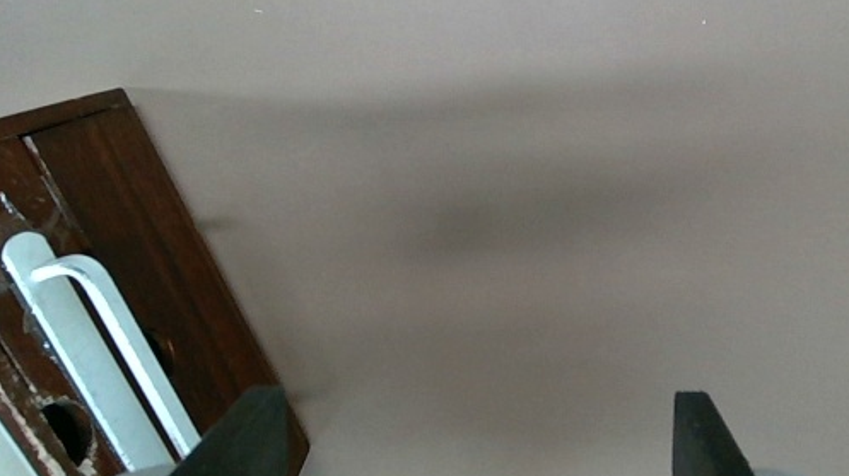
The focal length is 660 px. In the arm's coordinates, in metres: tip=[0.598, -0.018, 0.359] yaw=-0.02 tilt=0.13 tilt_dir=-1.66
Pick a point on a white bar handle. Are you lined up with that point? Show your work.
White bar handle: pixel (99, 348)
Spot straight below the gripper: (508, 90)
Error right in the image ≈ -0.238 m
Error up in the image ≈ -0.122 m
Image right, in the arm's axes = (cos(yaw), sin(yaw)) = (cos(-0.02), sin(-0.02)) = (1.000, -0.020)
Image up, in the arm's axes = (-sin(yaw), cos(yaw)) = (0.020, 1.000)
Move = error right × image right + error up × image up = -0.238 × (1.000, -0.020) + (-0.122) × (0.020, 1.000) = (-0.240, -0.117) m
Target = tip + move = (0.598, -0.018) + (-0.240, -0.117) = (0.358, -0.135) m
Length of the move = √((-0.240)² + (-0.117)²) = 0.267 m
Lined up (within 0.02 m)? 0.267 ≥ 0.02, so no
